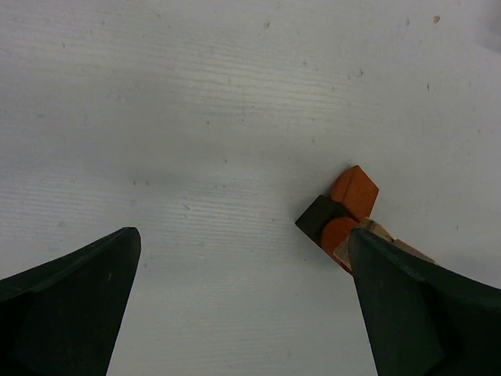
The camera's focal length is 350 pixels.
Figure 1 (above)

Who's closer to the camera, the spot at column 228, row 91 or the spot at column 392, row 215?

The spot at column 228, row 91.

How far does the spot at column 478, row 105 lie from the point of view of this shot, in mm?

Approximately 281 mm.

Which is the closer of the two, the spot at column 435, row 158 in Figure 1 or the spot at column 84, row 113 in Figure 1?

The spot at column 84, row 113 in Figure 1.

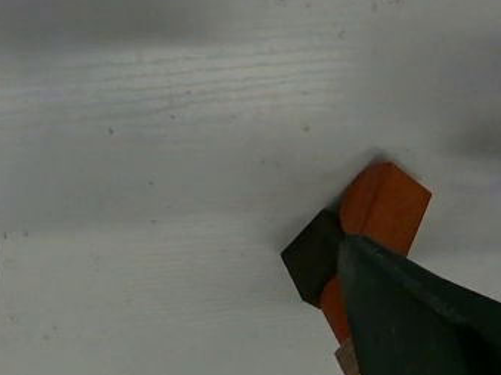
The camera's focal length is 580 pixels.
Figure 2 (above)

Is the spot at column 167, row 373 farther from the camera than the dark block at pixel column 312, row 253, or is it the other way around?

The spot at column 167, row 373.

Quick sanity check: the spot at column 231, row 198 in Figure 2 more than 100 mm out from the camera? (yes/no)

Yes.

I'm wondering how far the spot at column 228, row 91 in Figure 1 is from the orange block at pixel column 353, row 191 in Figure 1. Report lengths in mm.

Approximately 111 mm.

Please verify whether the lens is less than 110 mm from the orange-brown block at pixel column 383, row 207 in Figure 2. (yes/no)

No.

